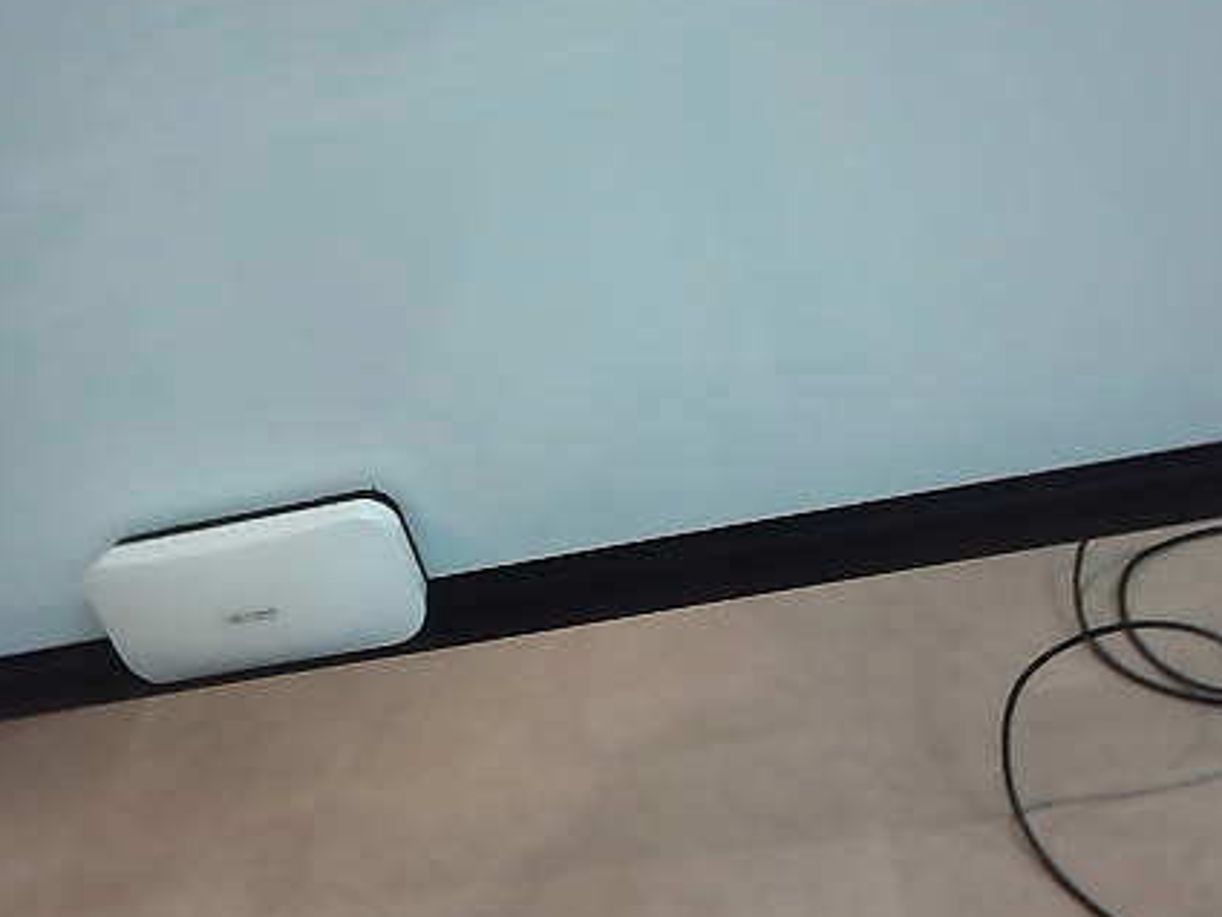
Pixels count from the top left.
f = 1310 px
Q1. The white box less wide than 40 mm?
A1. no

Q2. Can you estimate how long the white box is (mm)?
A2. approximately 133 mm

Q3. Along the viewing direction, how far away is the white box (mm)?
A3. approximately 503 mm

